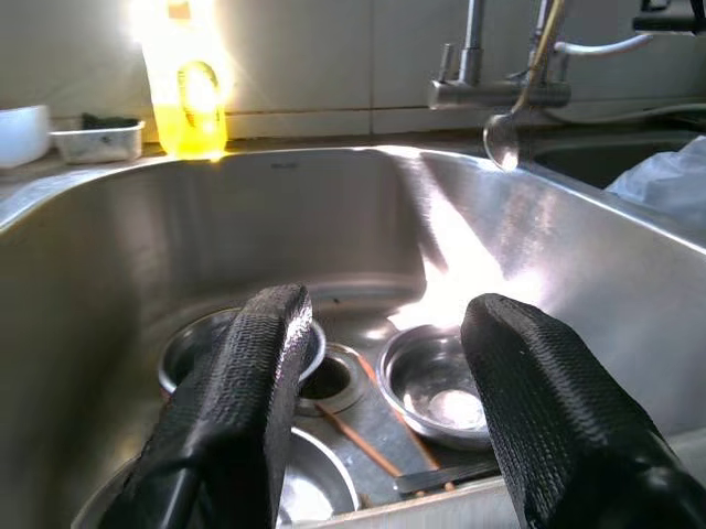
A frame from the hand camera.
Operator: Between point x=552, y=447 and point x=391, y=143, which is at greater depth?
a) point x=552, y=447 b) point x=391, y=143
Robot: b)
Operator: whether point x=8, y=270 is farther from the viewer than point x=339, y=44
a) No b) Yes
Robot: a)
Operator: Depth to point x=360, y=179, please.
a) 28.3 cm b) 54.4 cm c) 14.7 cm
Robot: b)
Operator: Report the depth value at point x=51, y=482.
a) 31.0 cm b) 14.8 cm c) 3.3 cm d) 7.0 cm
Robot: a)
